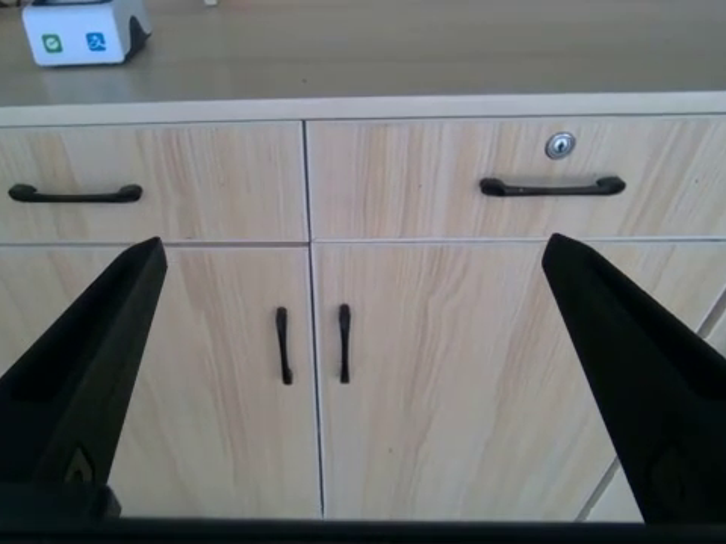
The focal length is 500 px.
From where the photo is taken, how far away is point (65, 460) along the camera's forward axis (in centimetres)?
6.9

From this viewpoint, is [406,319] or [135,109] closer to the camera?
[135,109]

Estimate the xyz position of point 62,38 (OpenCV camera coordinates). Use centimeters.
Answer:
(-27.7, -21.6, 42.9)

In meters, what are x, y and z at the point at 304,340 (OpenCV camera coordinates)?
(-0.064, 0.075, 0.531)

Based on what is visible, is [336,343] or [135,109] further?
[336,343]

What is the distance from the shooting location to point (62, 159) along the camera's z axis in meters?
0.395

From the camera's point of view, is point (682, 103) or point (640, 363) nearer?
point (640, 363)

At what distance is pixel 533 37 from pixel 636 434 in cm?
45.9

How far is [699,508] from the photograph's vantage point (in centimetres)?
7.9

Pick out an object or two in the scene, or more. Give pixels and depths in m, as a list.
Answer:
- drawers [188,166]: 0.401 m

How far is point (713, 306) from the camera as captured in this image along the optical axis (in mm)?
508

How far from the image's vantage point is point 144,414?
618 mm

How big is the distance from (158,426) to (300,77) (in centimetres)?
48.8

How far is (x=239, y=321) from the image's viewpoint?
0.512m

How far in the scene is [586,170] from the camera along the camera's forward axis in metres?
0.413

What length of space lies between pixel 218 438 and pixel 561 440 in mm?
450

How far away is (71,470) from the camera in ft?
0.231

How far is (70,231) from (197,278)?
0.409 ft
